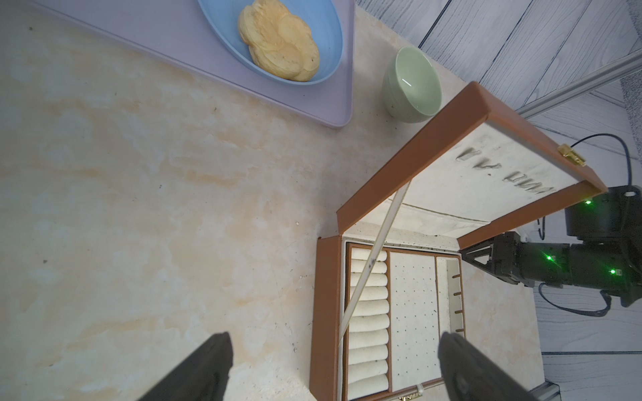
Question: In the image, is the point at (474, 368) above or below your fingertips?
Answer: below

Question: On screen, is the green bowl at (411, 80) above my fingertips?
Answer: yes

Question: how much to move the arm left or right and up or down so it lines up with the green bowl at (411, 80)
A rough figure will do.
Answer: 15 cm to the right; 10 cm up

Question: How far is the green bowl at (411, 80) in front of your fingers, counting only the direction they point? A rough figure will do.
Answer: 40 cm

